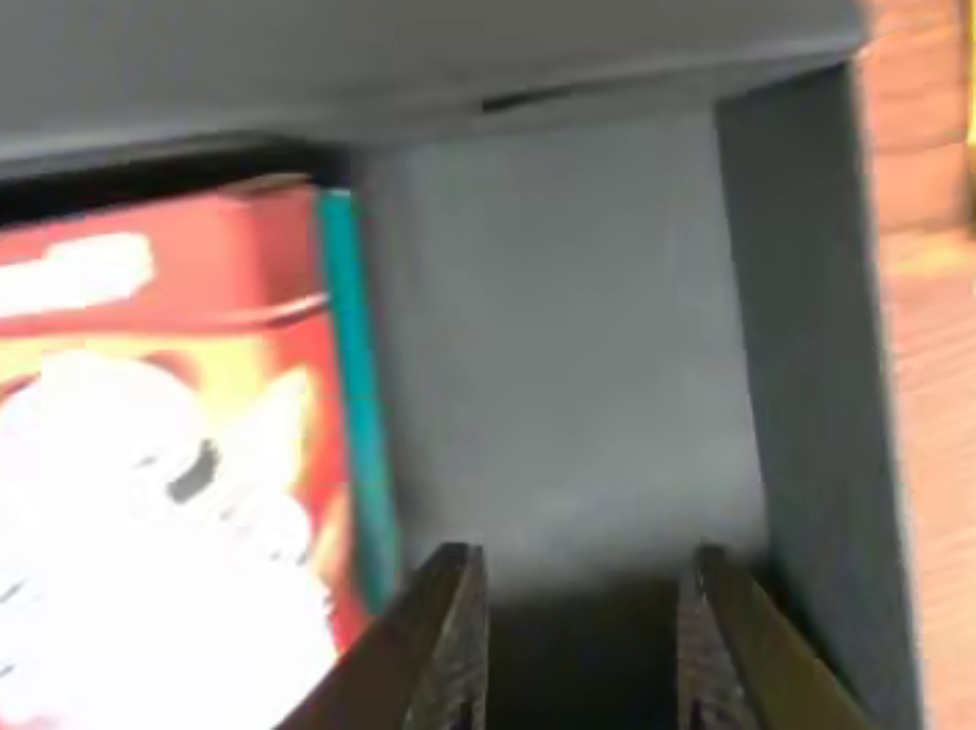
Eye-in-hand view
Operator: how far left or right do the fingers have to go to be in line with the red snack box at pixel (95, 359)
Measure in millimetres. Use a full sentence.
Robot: The TCP must translate sideways to align with the red snack box at pixel (95, 359), by 78 millimetres to the left.
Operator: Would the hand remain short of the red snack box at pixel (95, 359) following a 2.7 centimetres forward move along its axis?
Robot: yes
